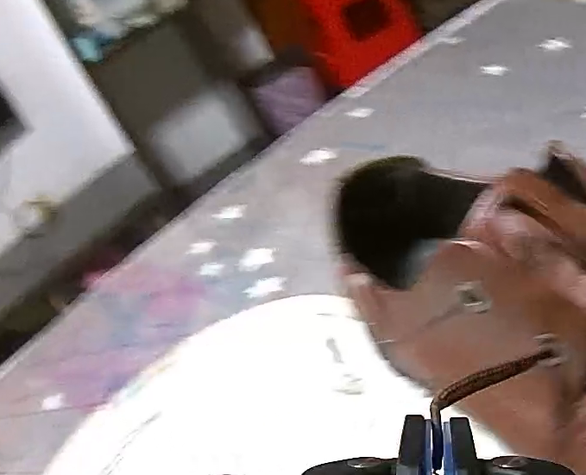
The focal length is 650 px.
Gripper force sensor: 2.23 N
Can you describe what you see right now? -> A brown leather-like item with metal eyelets and a cord through one of them is close to my gripper, above a white round area on a grey, star-patterned surface, with a blurry red object in the background.
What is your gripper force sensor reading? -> 2.23 N
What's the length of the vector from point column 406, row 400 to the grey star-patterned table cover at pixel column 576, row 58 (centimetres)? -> 34 cm.
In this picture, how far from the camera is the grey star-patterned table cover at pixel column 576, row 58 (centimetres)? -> 47 cm.
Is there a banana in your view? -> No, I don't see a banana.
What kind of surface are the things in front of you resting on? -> A grey surface with white stars
